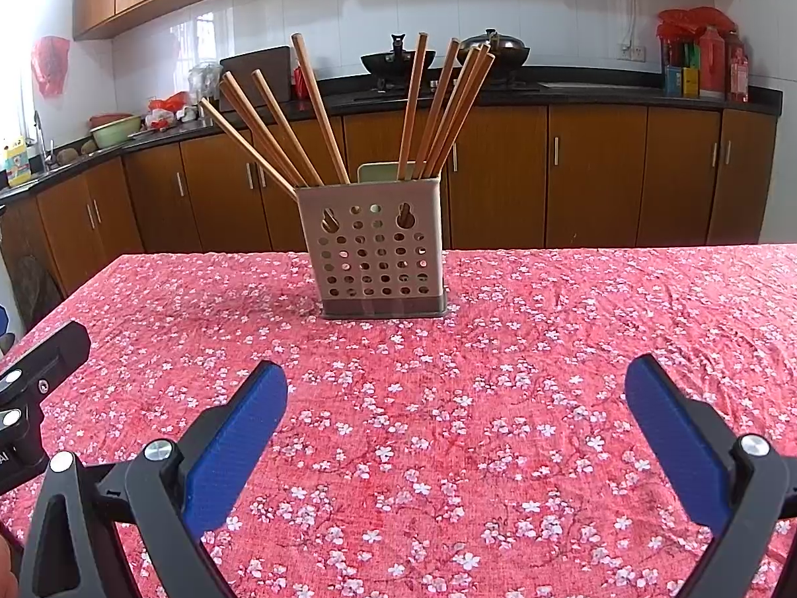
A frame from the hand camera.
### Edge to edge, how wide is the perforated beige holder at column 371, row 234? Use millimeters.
125 mm

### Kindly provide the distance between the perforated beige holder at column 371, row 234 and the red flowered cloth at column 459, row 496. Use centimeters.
23.2 cm

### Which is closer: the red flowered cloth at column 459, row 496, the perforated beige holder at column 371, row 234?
The red flowered cloth

